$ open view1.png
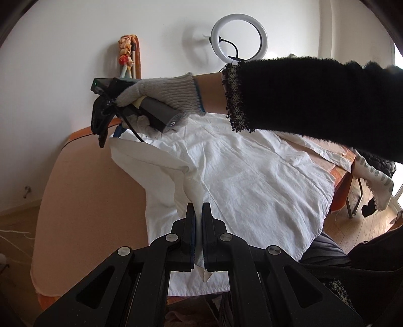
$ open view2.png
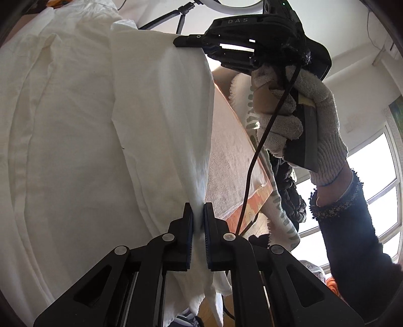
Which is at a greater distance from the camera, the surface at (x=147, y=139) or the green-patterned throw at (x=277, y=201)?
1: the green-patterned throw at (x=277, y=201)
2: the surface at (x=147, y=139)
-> 1
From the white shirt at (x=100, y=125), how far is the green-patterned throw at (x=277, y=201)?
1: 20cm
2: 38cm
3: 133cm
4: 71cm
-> 4
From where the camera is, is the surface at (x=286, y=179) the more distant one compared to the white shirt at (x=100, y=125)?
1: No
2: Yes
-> 2
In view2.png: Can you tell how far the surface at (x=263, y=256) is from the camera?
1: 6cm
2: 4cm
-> 1
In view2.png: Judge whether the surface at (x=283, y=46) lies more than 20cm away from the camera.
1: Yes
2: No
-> 2
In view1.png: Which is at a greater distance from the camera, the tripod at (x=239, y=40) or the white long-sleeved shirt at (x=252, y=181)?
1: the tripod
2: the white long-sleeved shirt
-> 1
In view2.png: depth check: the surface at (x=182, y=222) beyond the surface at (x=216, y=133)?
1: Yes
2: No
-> 2
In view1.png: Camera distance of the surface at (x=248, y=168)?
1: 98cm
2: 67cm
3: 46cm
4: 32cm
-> 4
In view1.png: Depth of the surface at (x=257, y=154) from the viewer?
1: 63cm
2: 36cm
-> 2
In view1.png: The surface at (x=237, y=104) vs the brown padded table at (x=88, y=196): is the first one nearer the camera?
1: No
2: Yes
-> 2
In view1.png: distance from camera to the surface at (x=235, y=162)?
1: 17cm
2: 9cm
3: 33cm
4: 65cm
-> 3
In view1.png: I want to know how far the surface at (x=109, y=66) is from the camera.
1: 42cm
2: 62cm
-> 1
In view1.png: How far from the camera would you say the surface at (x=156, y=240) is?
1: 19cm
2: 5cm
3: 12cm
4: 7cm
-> 4
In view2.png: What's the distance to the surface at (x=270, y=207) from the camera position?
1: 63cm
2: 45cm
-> 1
